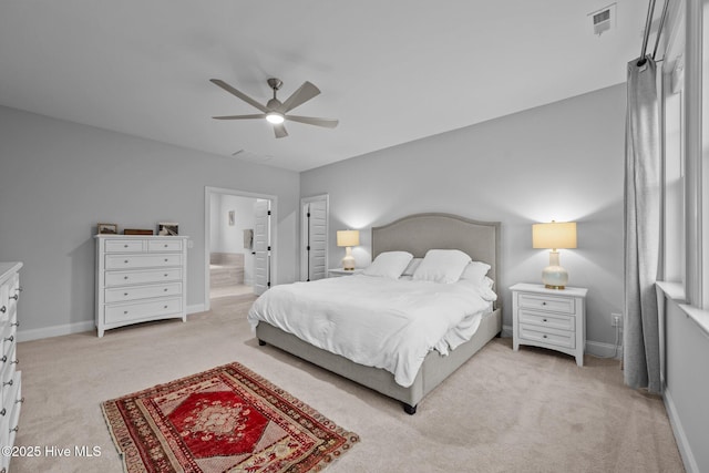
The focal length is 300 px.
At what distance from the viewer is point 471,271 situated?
11.7 feet

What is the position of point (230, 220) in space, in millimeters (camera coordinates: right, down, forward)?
(-3536, -444, 8609)

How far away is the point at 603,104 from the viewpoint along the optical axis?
9.98 feet

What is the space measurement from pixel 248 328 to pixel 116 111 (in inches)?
121

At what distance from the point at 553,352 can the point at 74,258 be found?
5.77m

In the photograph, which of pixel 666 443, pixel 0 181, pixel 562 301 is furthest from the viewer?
pixel 0 181

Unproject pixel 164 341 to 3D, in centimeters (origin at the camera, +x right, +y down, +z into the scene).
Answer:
(-222, 123, 351)

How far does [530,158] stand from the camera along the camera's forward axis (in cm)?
353

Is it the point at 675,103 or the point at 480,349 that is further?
the point at 480,349

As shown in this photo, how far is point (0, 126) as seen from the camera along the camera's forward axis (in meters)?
3.42

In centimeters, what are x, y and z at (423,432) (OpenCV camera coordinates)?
(42, 119, 182)

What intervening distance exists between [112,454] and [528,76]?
13.7ft

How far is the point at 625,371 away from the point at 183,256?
5107mm

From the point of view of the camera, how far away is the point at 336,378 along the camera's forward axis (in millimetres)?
2545

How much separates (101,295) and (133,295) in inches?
13.1

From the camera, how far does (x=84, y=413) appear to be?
6.70ft

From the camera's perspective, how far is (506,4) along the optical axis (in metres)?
1.97

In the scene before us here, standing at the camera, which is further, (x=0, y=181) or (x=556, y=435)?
(x=0, y=181)

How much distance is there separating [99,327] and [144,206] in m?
1.73

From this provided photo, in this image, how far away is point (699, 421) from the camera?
4.48 feet

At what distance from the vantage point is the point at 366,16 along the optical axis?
6.80 ft

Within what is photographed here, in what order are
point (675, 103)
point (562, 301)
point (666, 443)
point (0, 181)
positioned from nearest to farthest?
point (666, 443)
point (675, 103)
point (562, 301)
point (0, 181)
